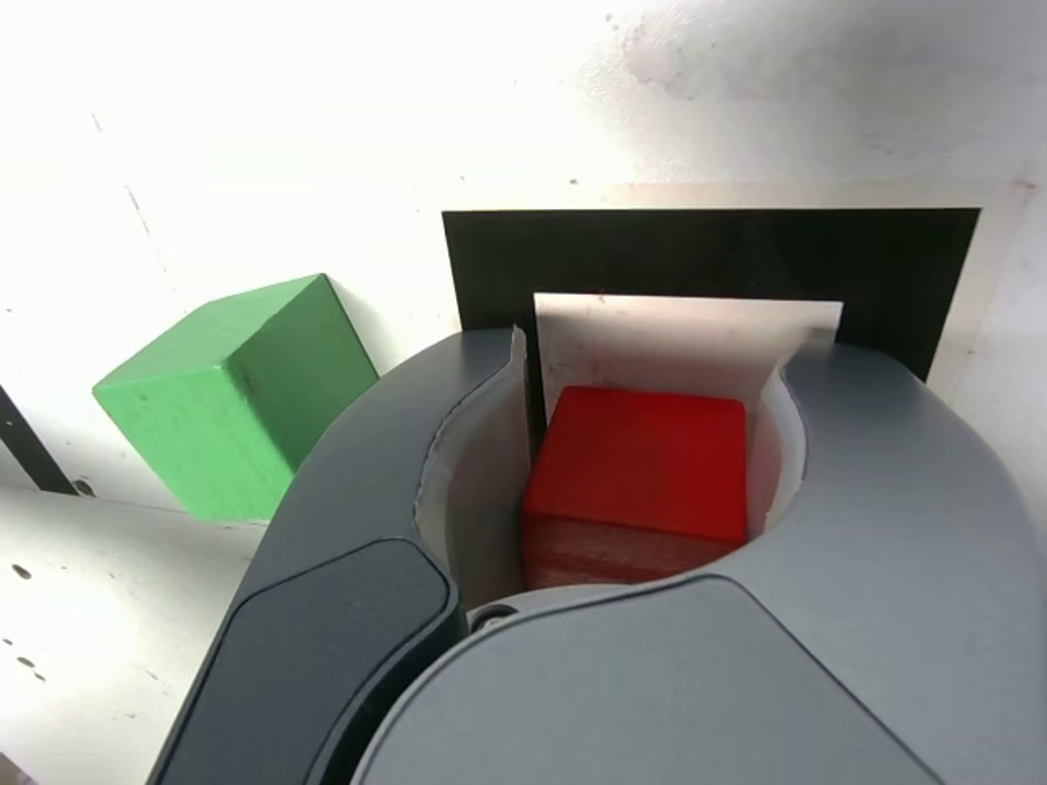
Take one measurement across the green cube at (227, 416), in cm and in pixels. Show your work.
Real size ≈ 5.6 cm
Opposite edges: (155, 473), (350, 321)
Apparent size = sqrt((350 - 155)^2 + (473 - 321)^2) = 247 px
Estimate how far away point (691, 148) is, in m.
0.113
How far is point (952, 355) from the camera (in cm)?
12.3
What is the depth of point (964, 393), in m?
0.126
